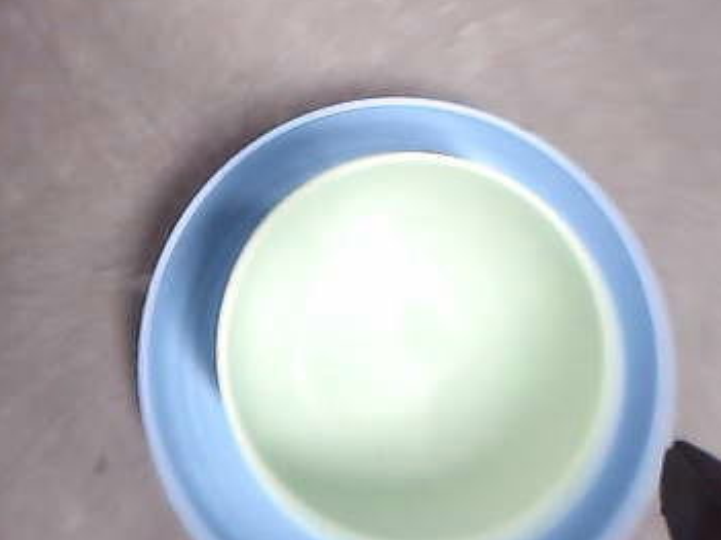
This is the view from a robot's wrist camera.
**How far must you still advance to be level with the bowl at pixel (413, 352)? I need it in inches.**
8.7 inches

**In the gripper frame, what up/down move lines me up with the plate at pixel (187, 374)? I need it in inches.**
down: 3.6 inches

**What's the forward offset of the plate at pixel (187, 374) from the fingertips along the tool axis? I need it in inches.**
7.9 inches

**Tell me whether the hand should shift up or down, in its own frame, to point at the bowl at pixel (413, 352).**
down

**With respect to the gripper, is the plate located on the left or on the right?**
left

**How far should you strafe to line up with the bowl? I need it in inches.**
right: 1.4 inches

